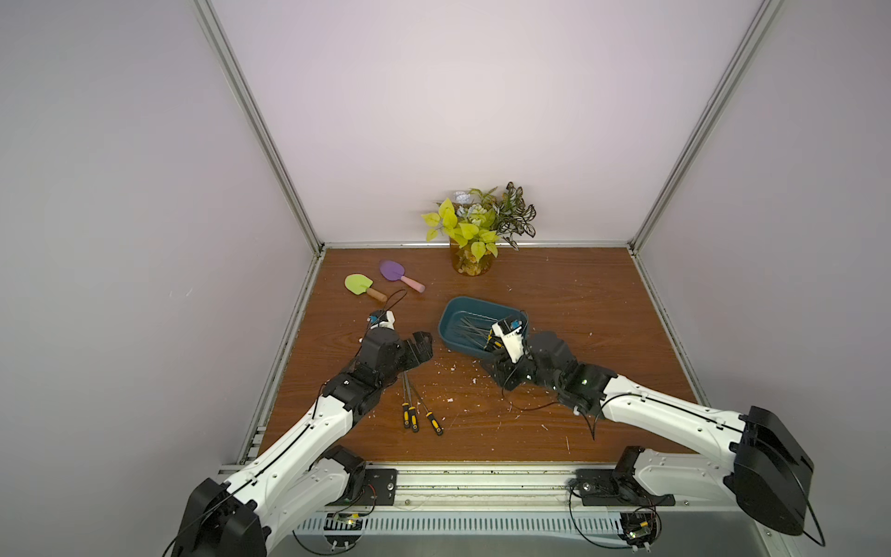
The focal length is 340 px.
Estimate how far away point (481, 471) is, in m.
0.787
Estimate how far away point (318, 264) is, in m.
1.229
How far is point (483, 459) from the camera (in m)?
0.800
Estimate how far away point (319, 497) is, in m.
0.585
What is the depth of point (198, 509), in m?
0.407
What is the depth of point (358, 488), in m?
0.682
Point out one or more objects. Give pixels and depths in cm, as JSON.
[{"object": "green toy shovel", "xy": [359, 285], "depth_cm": 112.6}, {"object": "amber vase with plants", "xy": [476, 220], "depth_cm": 103.8}, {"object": "purple toy shovel", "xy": [395, 272], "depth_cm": 116.8}]
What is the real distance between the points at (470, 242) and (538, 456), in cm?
57.8
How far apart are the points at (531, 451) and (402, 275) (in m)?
0.655
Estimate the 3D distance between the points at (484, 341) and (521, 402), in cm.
19.4
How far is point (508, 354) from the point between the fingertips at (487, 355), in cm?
10.1
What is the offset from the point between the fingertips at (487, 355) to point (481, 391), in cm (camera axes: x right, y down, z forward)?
-0.7, 11.9, 9.6
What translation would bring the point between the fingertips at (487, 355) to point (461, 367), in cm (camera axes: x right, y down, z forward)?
-5.9, 6.9, 14.6
